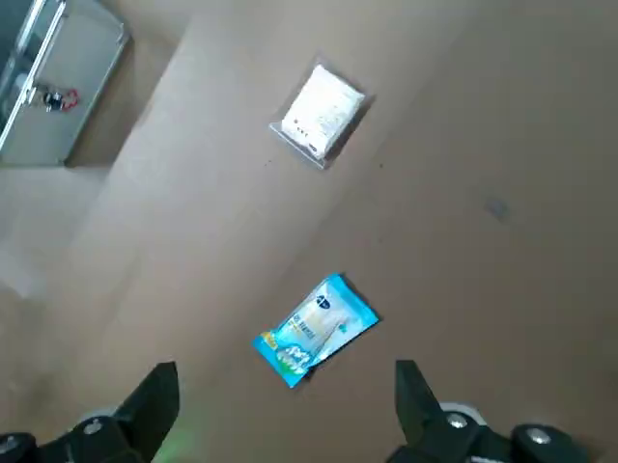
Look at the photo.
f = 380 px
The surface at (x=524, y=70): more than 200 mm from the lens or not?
Yes

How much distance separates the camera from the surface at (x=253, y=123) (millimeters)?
About 527 mm

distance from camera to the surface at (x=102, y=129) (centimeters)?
About 57.6 cm

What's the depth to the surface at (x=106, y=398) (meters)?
About 0.672 m

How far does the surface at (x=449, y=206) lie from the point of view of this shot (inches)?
About 19.4 in

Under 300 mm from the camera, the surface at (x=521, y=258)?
No

